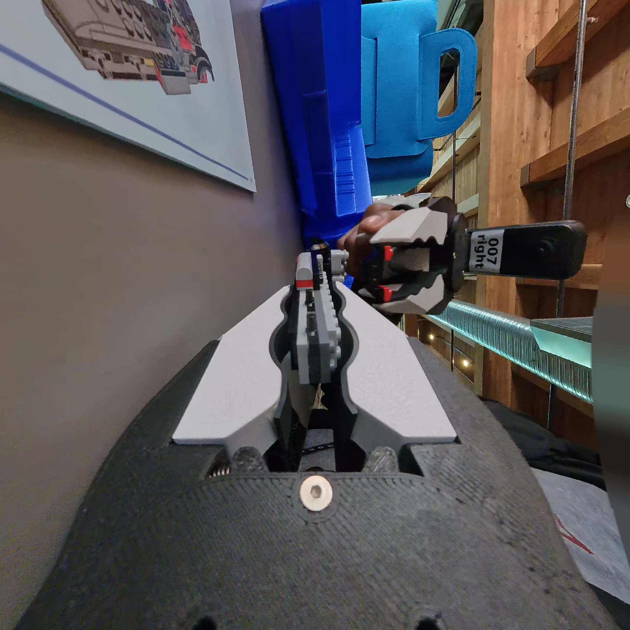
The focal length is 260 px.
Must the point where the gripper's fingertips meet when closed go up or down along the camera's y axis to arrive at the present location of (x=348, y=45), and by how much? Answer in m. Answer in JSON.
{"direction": "up", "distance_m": 0.413}

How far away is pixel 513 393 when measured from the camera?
3.797 m

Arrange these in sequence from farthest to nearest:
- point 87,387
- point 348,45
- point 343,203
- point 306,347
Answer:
point 348,45 → point 343,203 → point 306,347 → point 87,387

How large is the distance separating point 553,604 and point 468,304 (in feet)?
14.111

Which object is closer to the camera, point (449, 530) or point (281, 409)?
point (449, 530)

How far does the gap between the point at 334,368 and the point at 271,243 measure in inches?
6.16

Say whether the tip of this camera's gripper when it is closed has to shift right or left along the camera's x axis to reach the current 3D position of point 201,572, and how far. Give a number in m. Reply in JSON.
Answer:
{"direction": "left", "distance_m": 0.018}

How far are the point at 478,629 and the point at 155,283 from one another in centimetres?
10.0

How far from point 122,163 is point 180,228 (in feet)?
0.087

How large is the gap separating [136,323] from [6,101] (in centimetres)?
4.8

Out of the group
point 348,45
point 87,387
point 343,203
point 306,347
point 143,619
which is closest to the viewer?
point 143,619

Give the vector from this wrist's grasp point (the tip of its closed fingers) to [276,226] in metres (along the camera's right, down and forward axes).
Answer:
(-0.035, -0.065, 0.090)

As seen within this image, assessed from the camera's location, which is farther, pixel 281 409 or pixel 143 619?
pixel 281 409

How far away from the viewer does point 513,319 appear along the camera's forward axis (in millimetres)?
2704

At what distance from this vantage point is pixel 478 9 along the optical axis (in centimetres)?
395.6

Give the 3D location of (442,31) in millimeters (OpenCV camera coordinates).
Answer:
(241, -536, 500)

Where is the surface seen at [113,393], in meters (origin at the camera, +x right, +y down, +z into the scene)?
(-0.050, 0.019, 0.065)

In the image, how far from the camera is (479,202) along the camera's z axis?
3.699 meters

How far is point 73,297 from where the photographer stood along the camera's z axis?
57 mm

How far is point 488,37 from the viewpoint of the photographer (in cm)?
326.0

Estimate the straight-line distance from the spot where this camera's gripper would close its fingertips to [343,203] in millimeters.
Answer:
267

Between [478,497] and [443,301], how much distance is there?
0.208 meters

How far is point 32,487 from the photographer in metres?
0.048

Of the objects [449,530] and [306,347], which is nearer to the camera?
[449,530]

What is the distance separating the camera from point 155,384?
0.079 m

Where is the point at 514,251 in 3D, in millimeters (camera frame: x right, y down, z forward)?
(174, -55, 230)

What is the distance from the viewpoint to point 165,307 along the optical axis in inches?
3.38
